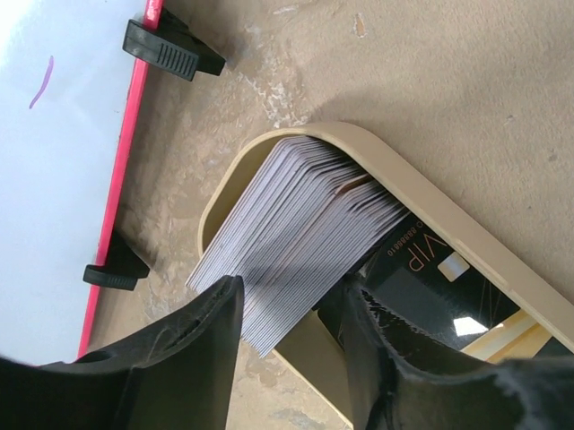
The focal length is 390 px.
[request] The surface at x=130, y=121 — depth, in centimeters? Answer in a sentence.
[reply] The surface at x=130, y=121 sits 19.4 cm from the camera.
[request] distance from camera to the surface at x=427, y=354, in centimeters? Answer in a sentence.
[reply] The depth of the surface at x=427, y=354 is 7.3 cm.
[request] The surface at x=525, y=296 — depth, in centimeters? Answer in a sentence.
[reply] The range from the camera to the surface at x=525, y=296 is 12.3 cm.
